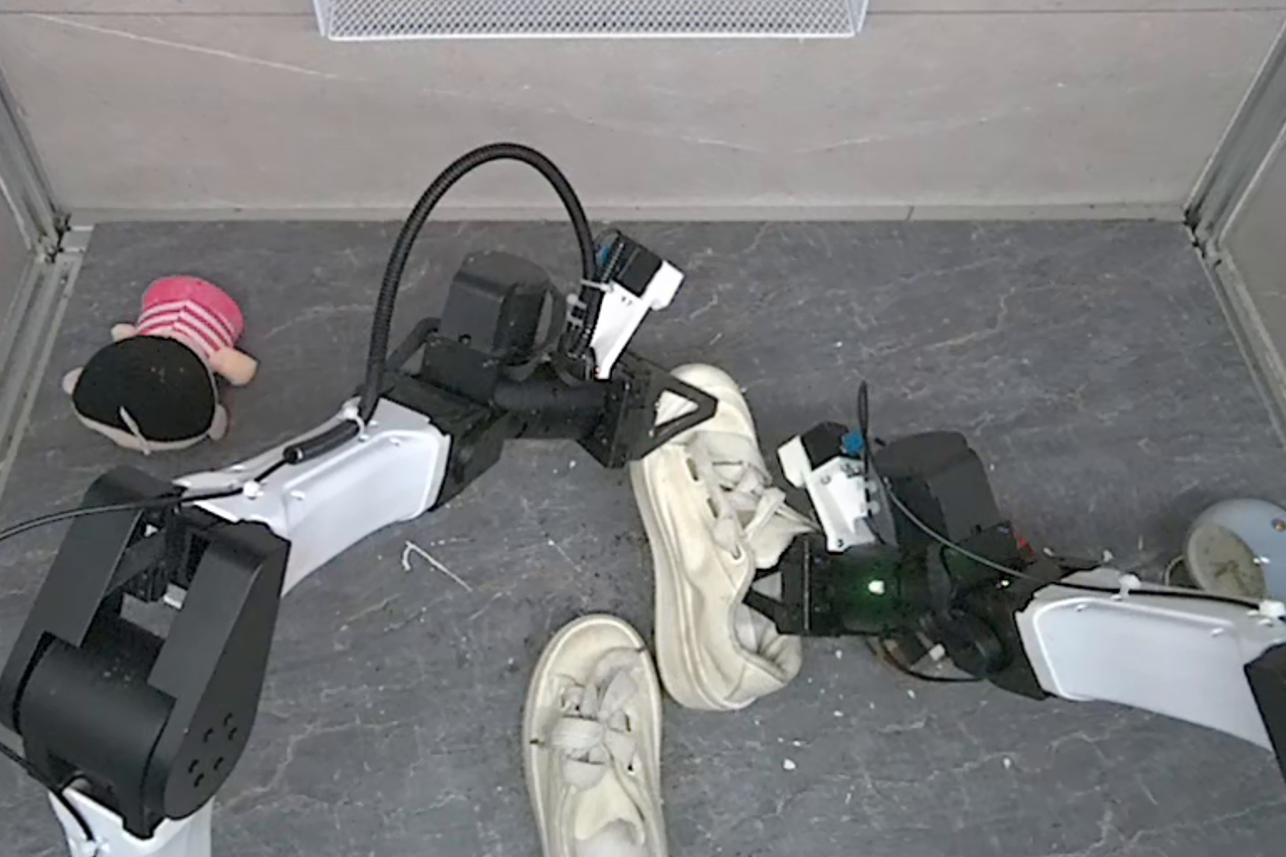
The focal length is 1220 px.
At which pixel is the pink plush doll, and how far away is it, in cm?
(165, 373), 100.1 cm
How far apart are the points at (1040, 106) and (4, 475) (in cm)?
100.6
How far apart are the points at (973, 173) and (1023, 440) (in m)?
0.31
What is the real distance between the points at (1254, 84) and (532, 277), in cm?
79.7
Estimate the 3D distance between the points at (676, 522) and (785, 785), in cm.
20.8
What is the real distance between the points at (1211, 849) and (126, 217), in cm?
108.9
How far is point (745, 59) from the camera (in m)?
1.15
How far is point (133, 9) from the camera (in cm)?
108.0
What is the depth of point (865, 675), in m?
0.93
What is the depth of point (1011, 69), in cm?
112.8
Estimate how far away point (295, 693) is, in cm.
92.3
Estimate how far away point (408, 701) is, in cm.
92.0
